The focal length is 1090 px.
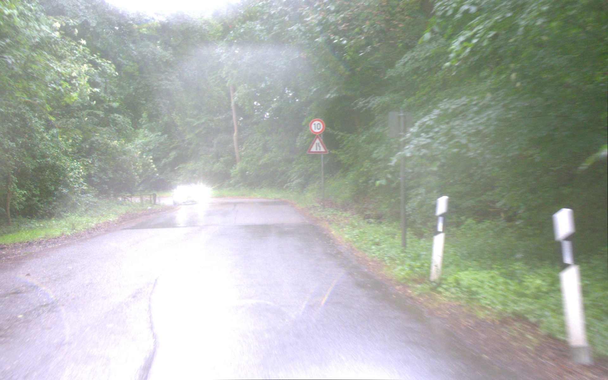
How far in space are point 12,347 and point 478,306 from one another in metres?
4.93

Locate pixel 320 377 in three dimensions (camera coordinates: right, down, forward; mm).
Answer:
(140, 1415, 8059)

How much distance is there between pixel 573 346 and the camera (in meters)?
9.12

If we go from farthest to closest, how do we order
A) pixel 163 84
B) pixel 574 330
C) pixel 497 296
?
1. pixel 163 84
2. pixel 497 296
3. pixel 574 330

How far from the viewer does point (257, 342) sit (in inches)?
384

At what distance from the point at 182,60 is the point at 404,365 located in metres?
59.1

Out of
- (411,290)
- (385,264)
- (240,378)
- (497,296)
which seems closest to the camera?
(240,378)

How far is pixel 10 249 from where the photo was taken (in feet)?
78.3

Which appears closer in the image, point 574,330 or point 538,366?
point 538,366

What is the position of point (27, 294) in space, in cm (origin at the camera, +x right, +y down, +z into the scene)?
(-352, 138, 1390)

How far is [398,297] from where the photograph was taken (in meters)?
13.1

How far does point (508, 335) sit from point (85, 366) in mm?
3983

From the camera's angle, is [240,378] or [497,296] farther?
[497,296]

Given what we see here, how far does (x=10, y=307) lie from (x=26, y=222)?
2194 centimetres

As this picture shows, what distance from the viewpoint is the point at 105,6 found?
136ft

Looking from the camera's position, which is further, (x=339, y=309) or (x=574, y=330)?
(x=339, y=309)

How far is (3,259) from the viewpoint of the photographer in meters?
20.5

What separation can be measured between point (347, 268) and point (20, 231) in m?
16.4

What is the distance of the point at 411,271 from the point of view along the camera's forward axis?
15213 millimetres

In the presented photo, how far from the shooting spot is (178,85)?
2489 inches

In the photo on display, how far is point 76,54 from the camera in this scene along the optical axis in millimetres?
34532

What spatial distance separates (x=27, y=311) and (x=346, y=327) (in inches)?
158

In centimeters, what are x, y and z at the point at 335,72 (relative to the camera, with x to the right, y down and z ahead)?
(144, -480, 4608)
